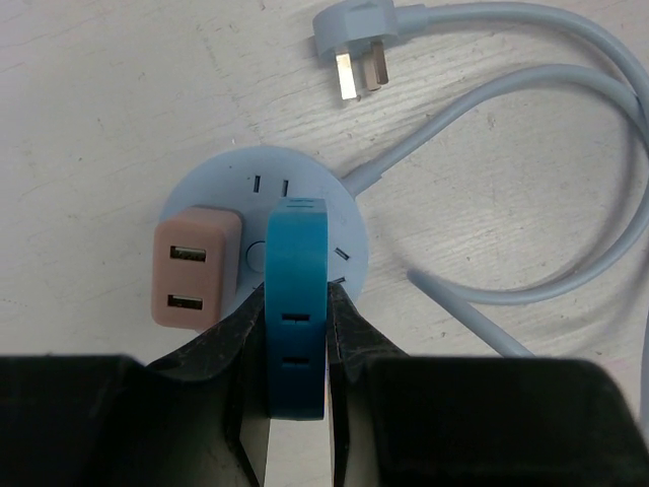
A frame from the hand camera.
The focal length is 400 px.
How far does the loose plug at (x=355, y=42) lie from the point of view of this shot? 16.5 cm.
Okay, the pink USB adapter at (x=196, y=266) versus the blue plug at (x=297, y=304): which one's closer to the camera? The blue plug.
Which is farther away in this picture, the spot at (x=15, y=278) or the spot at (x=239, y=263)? The spot at (x=15, y=278).
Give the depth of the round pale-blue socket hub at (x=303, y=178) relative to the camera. 17.9 cm.
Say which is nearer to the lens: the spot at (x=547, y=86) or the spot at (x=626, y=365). The spot at (x=547, y=86).
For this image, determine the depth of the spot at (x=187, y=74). 19.5 cm.
